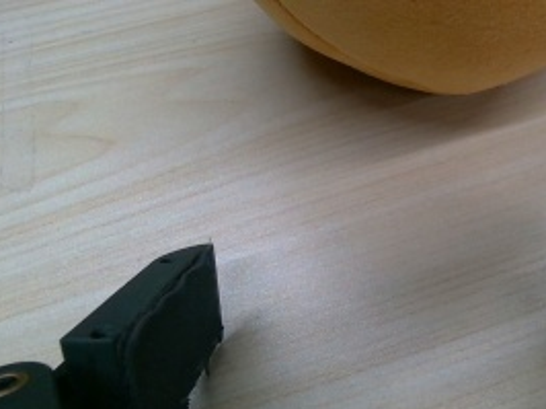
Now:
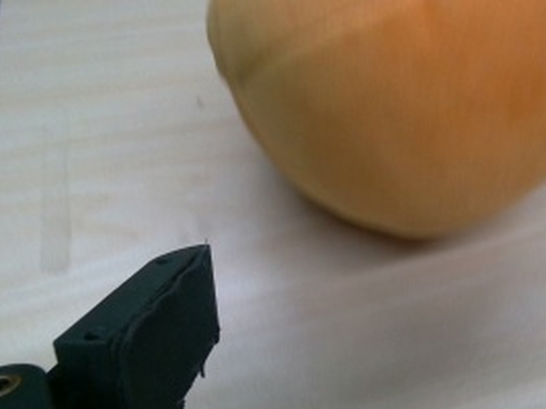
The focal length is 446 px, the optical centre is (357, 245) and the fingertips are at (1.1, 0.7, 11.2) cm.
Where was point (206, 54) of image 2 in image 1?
out of view
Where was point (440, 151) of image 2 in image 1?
out of view
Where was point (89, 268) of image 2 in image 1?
[57, 182]
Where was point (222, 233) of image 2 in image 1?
[216, 130]
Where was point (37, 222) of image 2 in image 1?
out of view
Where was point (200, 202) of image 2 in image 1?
[188, 99]
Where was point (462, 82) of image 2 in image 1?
out of view
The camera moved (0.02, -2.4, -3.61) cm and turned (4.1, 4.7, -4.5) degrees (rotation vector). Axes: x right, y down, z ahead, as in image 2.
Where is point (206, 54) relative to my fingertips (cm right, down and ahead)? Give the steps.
Same point in image 1: out of view, so can't triangulate
Depth by eye ≈ 22.1 cm
Right of the camera = (x - centre x) * depth / focal length = (206 - 357) * 22.1 / 446 = -7.5 cm
Down from the camera = (y - centre y) * depth / focal length = (54 - 245) * 22.1 / 446 = -9.5 cm
From the fingertips = (right, down, depth) - fingertips = (-7.5, -9.5, 22.1) - (1.1, 0.7, 11.2) = (-8.6, -10.2, 10.9) cm
Is that point where the fingertips would close? no
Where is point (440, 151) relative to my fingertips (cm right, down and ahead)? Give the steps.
Same point in image 1: out of view, so can't triangulate
Depth by eye ≈ 11.8 cm
Right of the camera = (x - centre x) * depth / focal length = (440 - 357) * 11.8 / 446 = 2.2 cm
Down from the camera = (y - centre y) * depth / focal length = (151 - 245) * 11.8 / 446 = -2.5 cm
From the fingertips = (right, down, depth) - fingertips = (2.2, -2.5, 11.8) - (1.1, 0.7, 11.2) = (1.1, -3.2, 0.6) cm
Is that point where the fingertips would close? no
